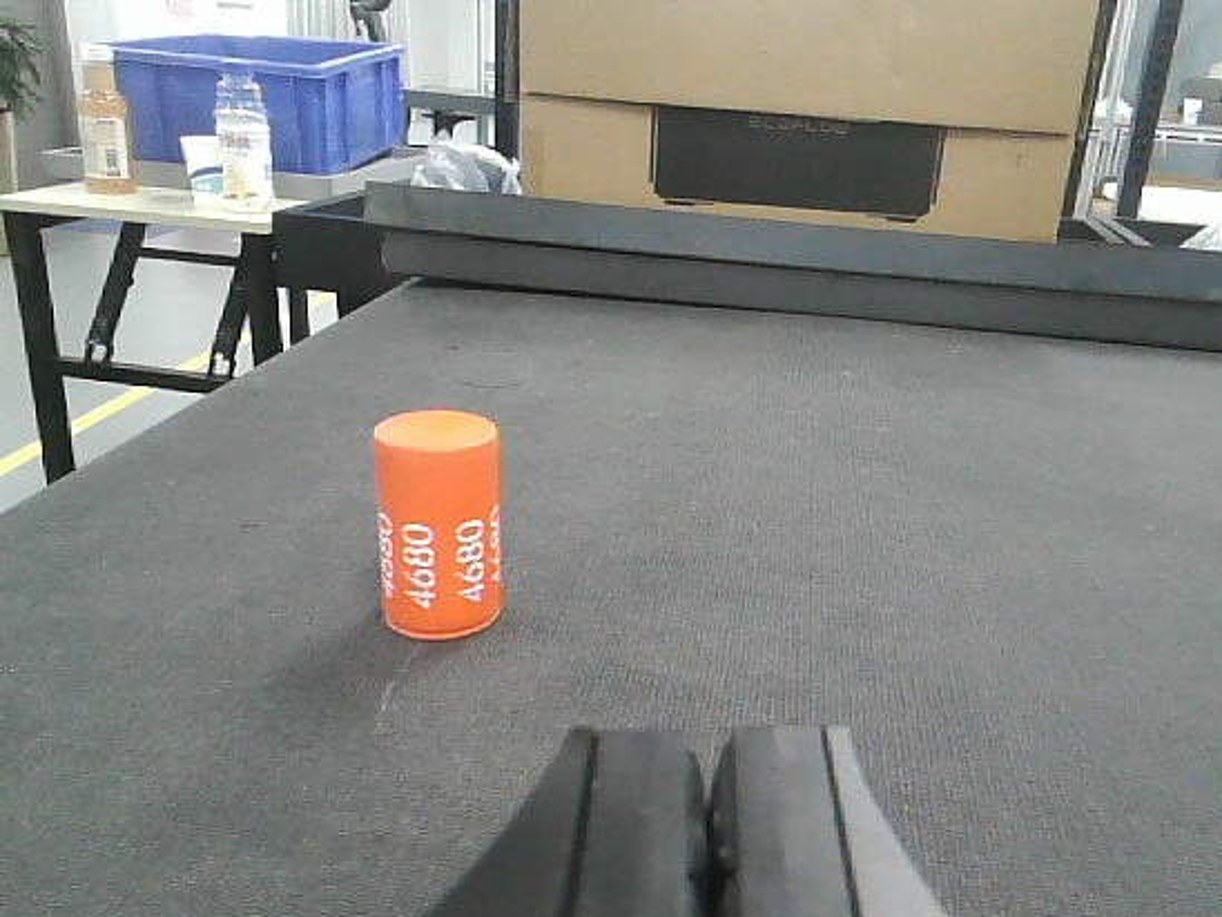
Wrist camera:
**Question:** If a robot planned a grasp for the cardboard box seen at x=988, y=184 assuming it was the size of the orange cylinder seen at x=438, y=456, would it underestimate or overestimate the object's width?
**Answer:** underestimate

**Question:** If the two vertical halves of the frame changed places, would the cardboard box seen at x=988, y=184 be found to the left of the centre line?
**Answer:** yes

**Question:** Would someone who claims the cardboard box seen at x=988, y=184 lies left of the image centre be mistaken?
**Answer:** yes

